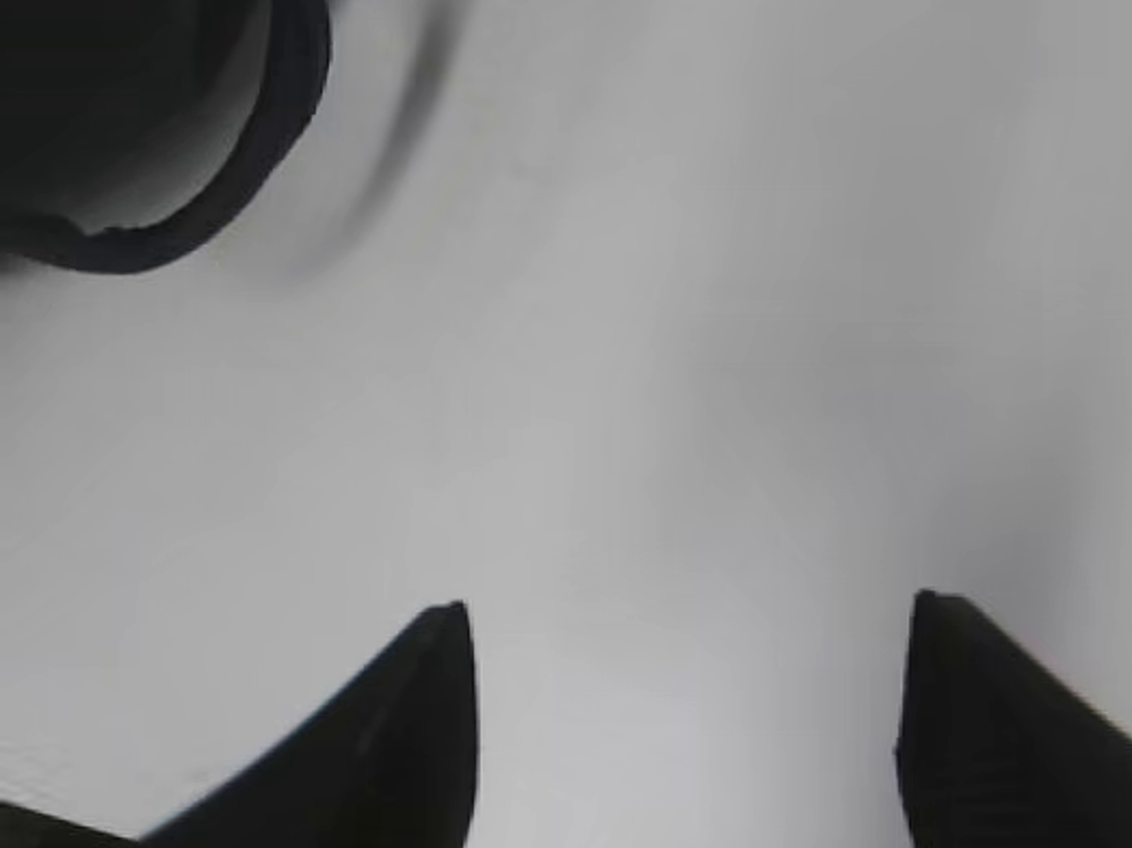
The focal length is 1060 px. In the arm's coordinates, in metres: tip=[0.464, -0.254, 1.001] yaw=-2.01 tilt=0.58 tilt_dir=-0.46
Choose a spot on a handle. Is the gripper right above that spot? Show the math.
Handle: pixel (299, 20)
Going straight down, the gripper lands at: (666, 638)
Offset right in the image: about -0.092 m
Offset up in the image: about 0.157 m
Image right, in the arm's axes = (cos(yaw), sin(yaw)) = (cos(-2.01), sin(-2.01)) = (-0.425, -0.905)
Image up, in the arm's axes = (-sin(yaw), cos(yaw)) = (0.905, -0.425)
Move = offset right * image right + offset up * image up = -0.092 * (-0.425, -0.905) + 0.157 * (0.905, -0.425) = (0.181, 0.017) m
New position = tip + move = (0.464, -0.254) + (0.181, 0.017) = (0.645, -0.237) m
Distance to move = sqrt(0.181^2 + 0.017^2) = 0.182 m
Lined up (within 0.02 m)? 0.182 >= 0.02, so no
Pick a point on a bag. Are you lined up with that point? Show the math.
Bag: pixel (109, 57)
Going straight down, the gripper lands at: (666, 638)
Offset right in the image: about -0.153 m
Offset up in the image: about 0.161 m
Image right, in the arm's axes = (cos(yaw), sin(yaw)) = (cos(-2.01), sin(-2.01)) = (-0.425, -0.905)
Image up, in the arm's axes = (-sin(yaw), cos(yaw)) = (0.905, -0.425)
Move = offset right * image right + offset up * image up = -0.153 * (-0.425, -0.905) + 0.161 * (0.905, -0.425) = (0.211, 0.070) m
New position = tip + move = (0.464, -0.254) + (0.211, 0.070) = (0.675, -0.184) m
Distance to move = sqrt(0.211^2 + 0.070^2) = 0.222 m
Lined up (within 0.02 m)? 0.222 >= 0.02, so no
